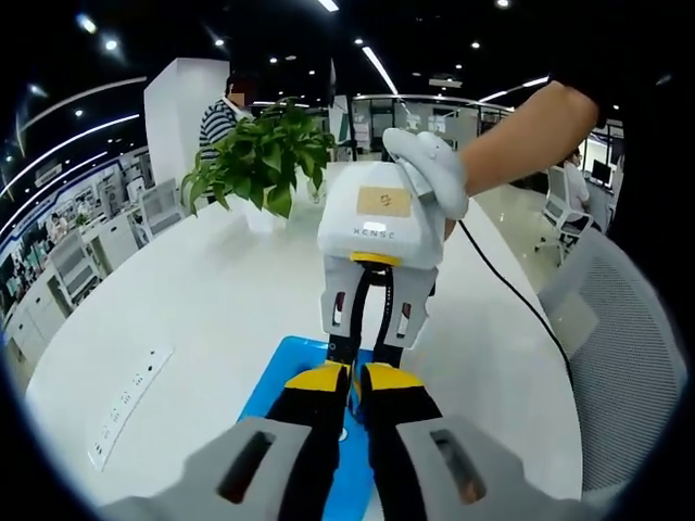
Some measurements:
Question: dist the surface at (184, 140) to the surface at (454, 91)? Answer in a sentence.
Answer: The direct distance between the surface at (184, 140) and the surface at (454, 91) works out to 19.9 ft.

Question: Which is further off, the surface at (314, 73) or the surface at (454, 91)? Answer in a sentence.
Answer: Ranking the surface at (314, 73) and the surface at (454, 91) by depth, the farther comes out as the surface at (454, 91).

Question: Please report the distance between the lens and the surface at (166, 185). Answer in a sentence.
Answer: Measured from the camera, the surface at (166, 185) is 5.5 ft away.

